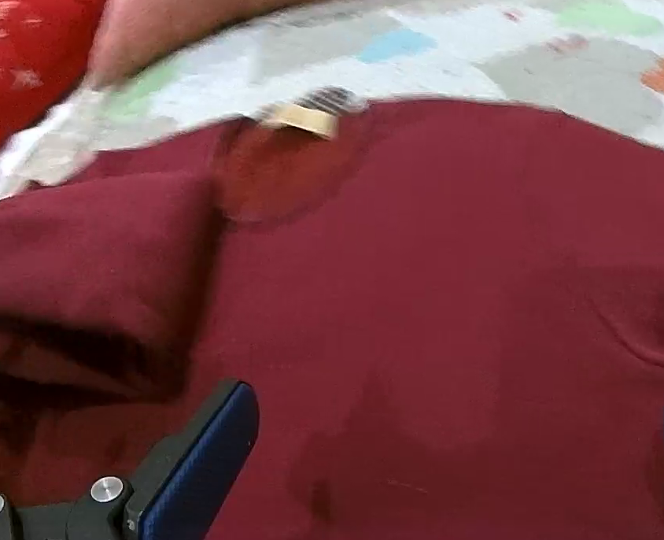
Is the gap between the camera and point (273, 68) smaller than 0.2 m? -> no
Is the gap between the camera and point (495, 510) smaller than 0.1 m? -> no
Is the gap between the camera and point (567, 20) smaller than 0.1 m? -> no
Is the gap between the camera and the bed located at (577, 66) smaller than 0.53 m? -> yes
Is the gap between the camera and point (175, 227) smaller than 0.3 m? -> yes
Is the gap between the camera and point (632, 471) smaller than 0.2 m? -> yes
